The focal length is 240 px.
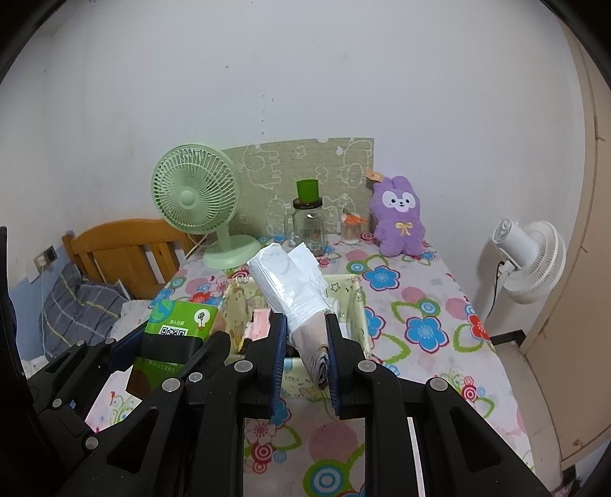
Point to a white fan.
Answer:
[530,256]

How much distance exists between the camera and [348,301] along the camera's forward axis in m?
0.355

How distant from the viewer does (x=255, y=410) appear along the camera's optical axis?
6.6cm

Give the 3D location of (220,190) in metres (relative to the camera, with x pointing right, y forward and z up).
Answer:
(-0.171, 0.448, 0.146)

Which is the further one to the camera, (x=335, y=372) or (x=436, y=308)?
(x=436, y=308)

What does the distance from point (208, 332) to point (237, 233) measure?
64.4 cm

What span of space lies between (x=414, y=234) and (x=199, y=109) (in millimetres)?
687

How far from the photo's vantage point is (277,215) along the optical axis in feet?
2.273

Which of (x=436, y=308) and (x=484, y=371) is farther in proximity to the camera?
(x=436, y=308)

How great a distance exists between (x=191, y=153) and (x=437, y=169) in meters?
0.641

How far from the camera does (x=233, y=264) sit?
58.4 cm

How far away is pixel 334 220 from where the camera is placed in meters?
0.688

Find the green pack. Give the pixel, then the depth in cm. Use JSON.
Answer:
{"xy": [174, 337], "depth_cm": 11.9}

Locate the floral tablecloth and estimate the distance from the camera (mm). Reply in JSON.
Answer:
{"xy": [420, 328], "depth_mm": 354}

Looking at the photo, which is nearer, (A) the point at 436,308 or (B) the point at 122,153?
(A) the point at 436,308

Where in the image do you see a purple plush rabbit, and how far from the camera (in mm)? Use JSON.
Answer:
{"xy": [399, 221], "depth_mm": 535}

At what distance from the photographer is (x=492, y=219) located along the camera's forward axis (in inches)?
24.32

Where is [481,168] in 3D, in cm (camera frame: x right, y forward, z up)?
(55.8, 54.1, 29.2)

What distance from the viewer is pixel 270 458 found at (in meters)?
0.204

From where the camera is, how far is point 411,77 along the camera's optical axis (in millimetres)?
439

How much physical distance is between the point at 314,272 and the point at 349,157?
0.552 meters
